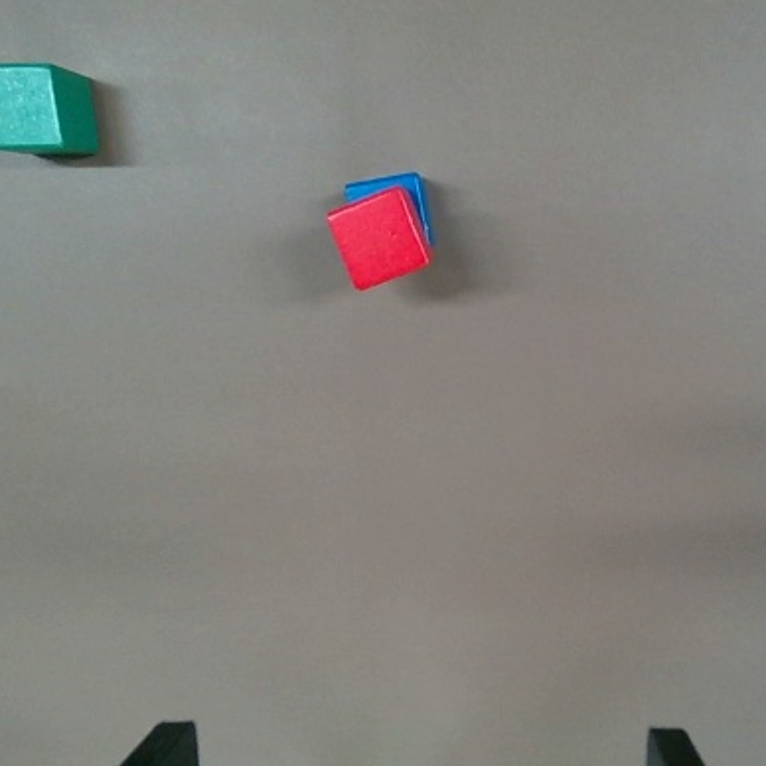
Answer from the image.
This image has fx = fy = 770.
How far is the green cube near column 38, row 105 away from the blue block near column 354, row 190 (mm)?
Answer: 203 mm
What gripper opening do I need for the red block near column 378, row 229 (mm)?
Answer: 49 mm
Estimate how far from the lens the blue block near column 354, row 190 is. Report lengths in mm.
Answer: 503 mm
